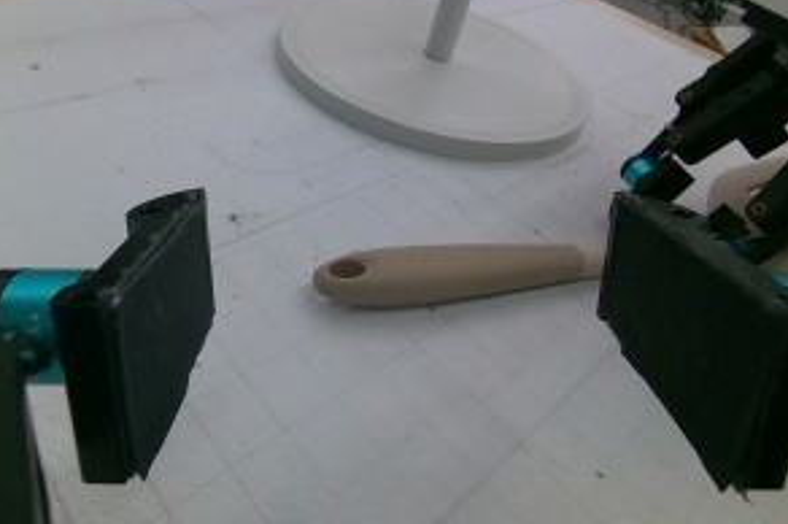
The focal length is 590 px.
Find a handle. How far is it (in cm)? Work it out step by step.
Location: (395, 276)
Opposite edges: (456, 245), (461, 299)
Size in the image = √((461 − 456)² + (299 − 245)²) = 54 px
Physical size ≈ 2.1 cm
Distance = focal length × physical size ÷ size in the image = 590 × 2.1 ÷ 54 = 22.9 cm
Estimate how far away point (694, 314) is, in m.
0.08
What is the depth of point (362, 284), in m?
0.21
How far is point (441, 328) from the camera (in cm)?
22.2
